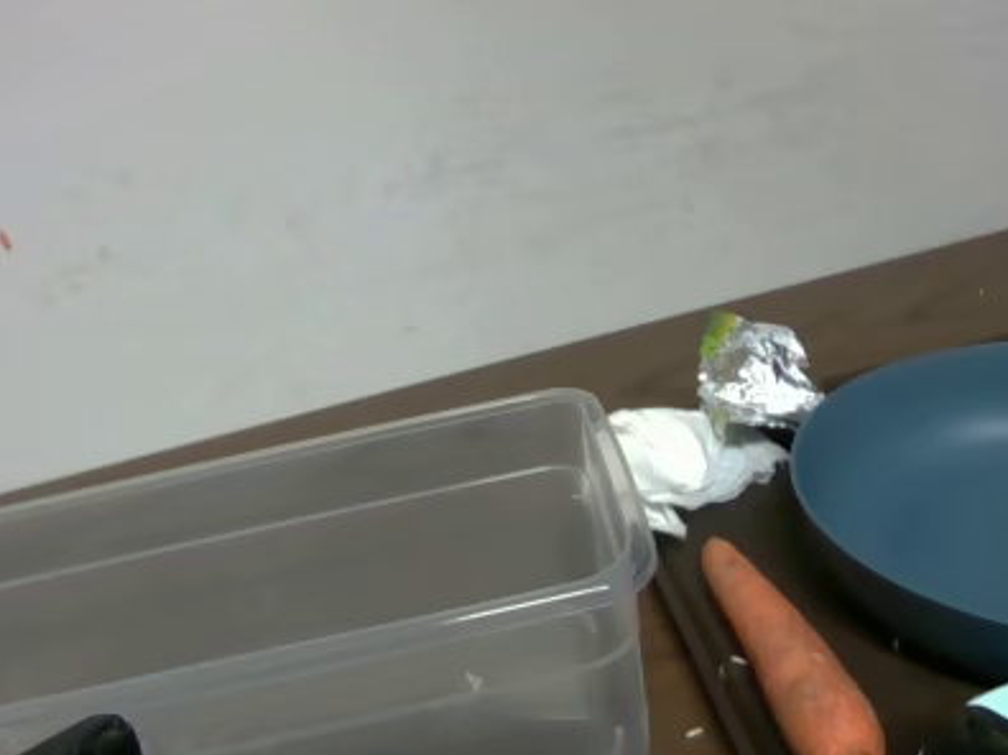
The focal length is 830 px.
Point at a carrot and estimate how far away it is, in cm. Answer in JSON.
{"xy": [817, 700], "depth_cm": 26.3}
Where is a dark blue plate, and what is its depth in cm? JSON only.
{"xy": [948, 450], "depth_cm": 39.0}
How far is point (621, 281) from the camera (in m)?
0.618
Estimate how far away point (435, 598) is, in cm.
36.9
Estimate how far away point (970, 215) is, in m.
0.652
